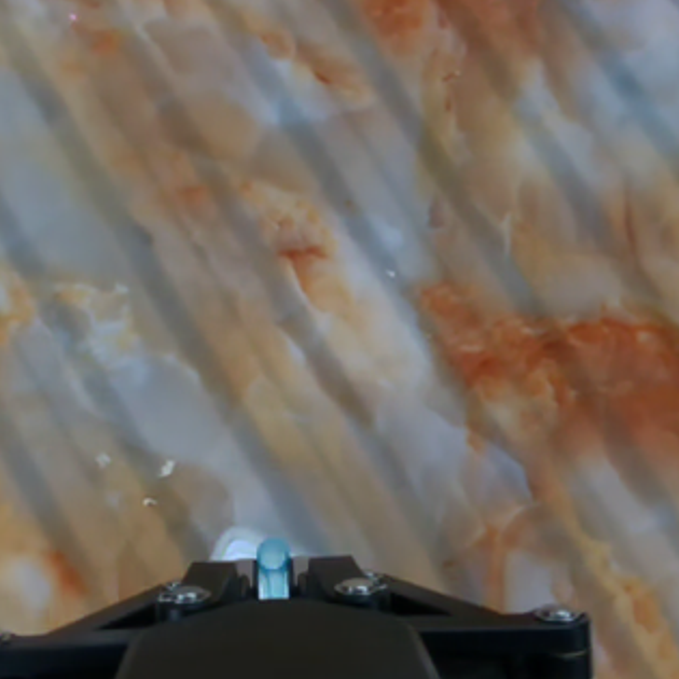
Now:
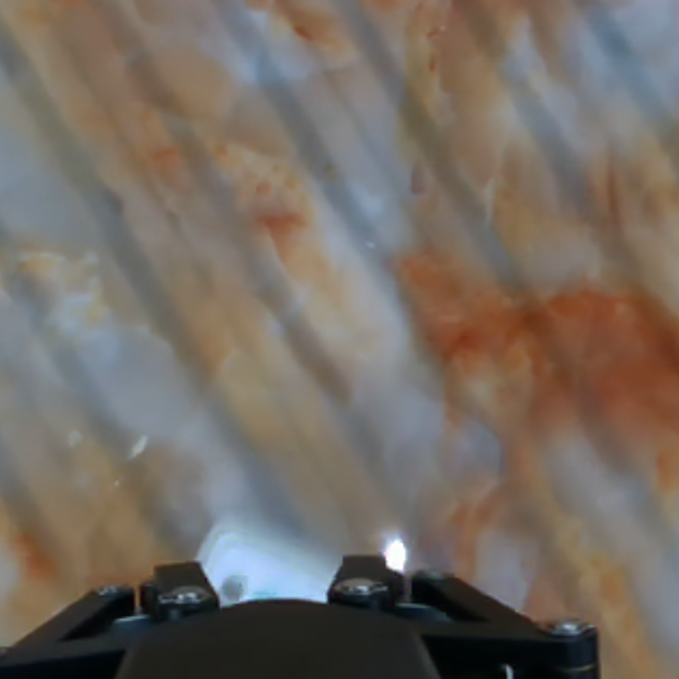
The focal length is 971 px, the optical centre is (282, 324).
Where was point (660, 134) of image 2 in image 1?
[675, 167]
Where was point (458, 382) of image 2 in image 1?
[479, 408]
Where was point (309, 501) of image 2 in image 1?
[332, 526]
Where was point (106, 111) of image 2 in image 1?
[139, 151]
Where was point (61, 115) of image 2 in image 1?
[97, 155]
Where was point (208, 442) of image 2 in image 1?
[232, 467]
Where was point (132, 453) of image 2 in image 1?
[160, 475]
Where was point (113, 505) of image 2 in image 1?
[139, 528]
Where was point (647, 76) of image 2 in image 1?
[660, 112]
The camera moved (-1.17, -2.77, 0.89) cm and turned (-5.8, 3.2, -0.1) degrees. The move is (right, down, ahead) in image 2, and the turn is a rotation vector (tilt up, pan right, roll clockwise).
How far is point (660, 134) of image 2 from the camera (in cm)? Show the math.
In image 1: (675, 167)
Lens distortion: small
Without the rotation = (675, 167) rotated by (5.8, -3.2, 0.1) degrees = (621, 69)
Shift in y = 69 - 134 = -65 px
Pixels from centre = 69 - 324 = -255 px
Depth = (focal length × move down - pixels from centre × move ahead) / shift = (971 × (-2.77) - (-255) × 0.89) / (-65) = (-2689.67 - (-226.95)) / (-65) = -2462.72 / (-65) = 37.9 cm
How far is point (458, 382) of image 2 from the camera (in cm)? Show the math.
In image 1: (479, 408)
Lens distortion: small
Without the rotation = (479, 408) rotated by (5.8, -3.2, 0.1) degrees = (422, 309)
Shift in y = 309 - 382 = -73 px
Pixels from centre = 309 - 324 = -15 px
Depth = (focal length × move down - pixels from centre × move ahead) / shift = (971 × (-2.77) - (-15) × 0.89) / (-73) = (-2689.67 - (-13.35)) / (-73) = -2676.32 / (-73) = 36.7 cm
